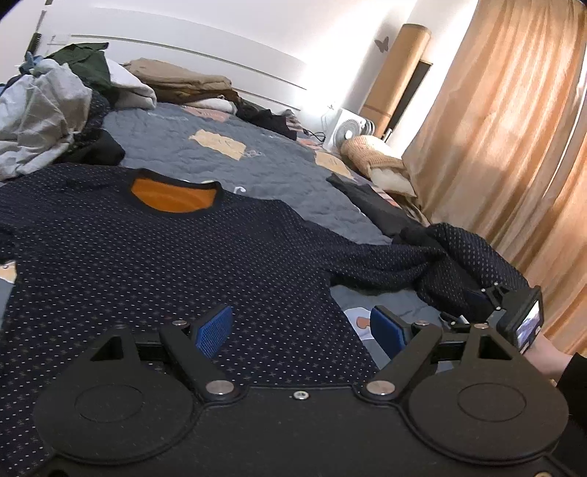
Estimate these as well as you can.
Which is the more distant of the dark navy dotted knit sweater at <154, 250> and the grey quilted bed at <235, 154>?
the grey quilted bed
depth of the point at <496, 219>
48.0 inches
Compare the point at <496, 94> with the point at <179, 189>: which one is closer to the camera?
the point at <179, 189>
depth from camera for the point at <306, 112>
74.4 inches
